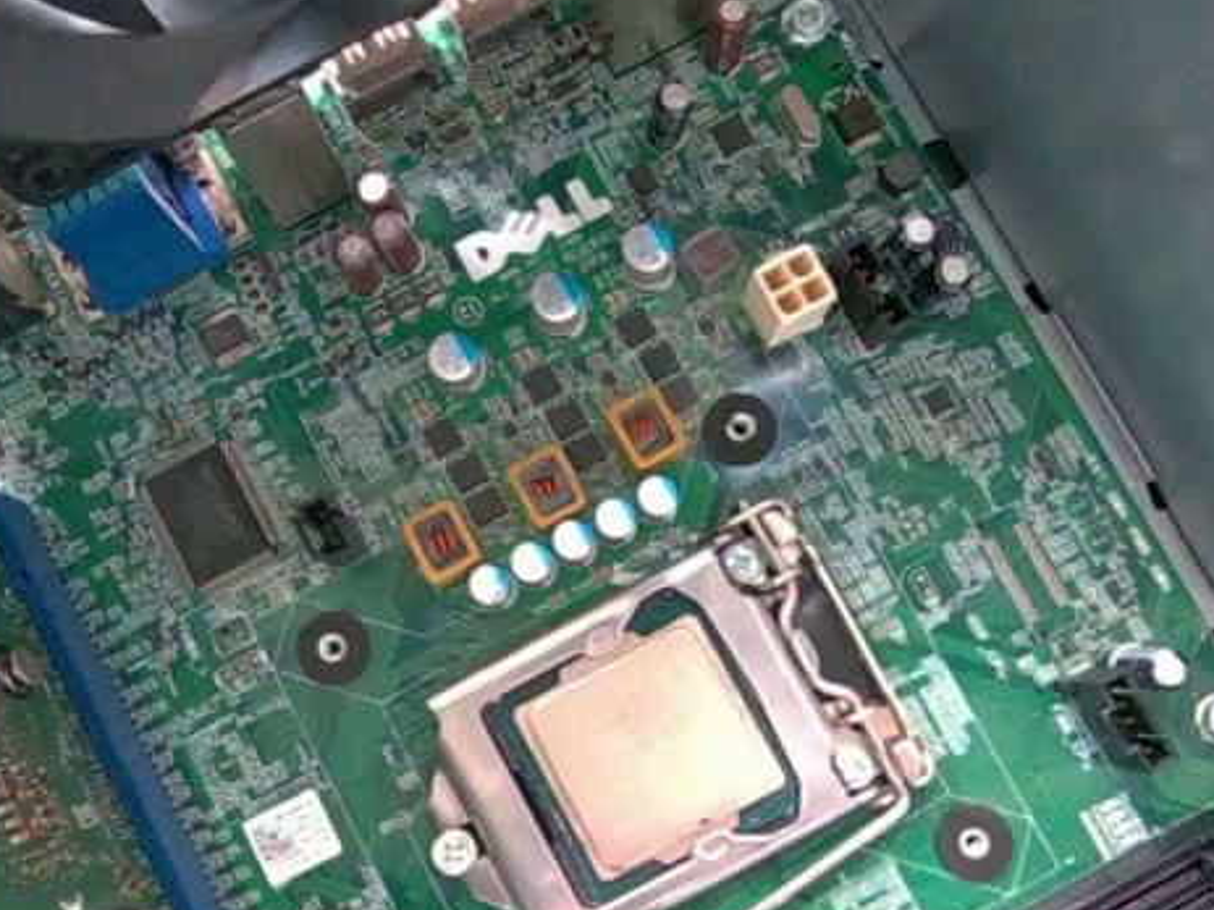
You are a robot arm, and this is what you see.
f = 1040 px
open gripper how much for the small white sticker at [292, 835]? No need to be exact.
Answer: 13mm
Tell me how far into the scene the small white sticker at [292, 835] sits, measured from the camera.
[A] 79mm [B] 351mm [C] 741mm [D] 167mm
Answer: D
